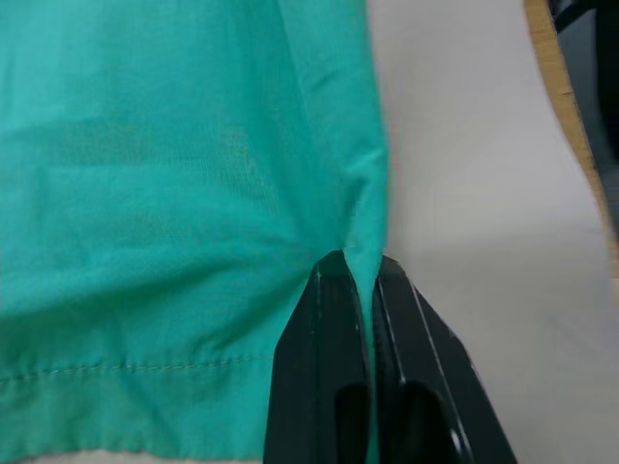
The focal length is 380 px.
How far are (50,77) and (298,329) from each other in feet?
0.383

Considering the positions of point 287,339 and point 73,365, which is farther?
point 73,365

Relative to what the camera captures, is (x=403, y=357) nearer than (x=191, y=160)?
Yes

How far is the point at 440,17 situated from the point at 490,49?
1.8 centimetres

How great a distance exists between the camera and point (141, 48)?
0.112 metres

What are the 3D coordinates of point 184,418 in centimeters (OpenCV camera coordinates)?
(-3.0, 4.5, 9.3)

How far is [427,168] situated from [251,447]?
8.1 centimetres

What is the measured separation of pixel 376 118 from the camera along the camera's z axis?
9.4 centimetres

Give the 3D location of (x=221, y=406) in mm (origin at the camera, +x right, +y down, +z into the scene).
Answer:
(-21, 42, 92)

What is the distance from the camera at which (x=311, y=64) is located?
0.321 ft

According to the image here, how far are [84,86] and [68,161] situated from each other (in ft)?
0.079

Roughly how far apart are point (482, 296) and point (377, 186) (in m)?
0.038

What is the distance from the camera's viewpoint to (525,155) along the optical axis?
3.99 inches

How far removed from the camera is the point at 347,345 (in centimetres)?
6.2

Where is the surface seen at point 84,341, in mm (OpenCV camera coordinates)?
(-59, 29, 100)

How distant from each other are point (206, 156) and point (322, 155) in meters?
0.033

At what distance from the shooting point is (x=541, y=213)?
0.097 metres

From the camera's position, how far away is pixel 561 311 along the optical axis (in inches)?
3.60

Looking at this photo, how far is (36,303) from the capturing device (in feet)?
0.331

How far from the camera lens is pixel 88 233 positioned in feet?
0.341
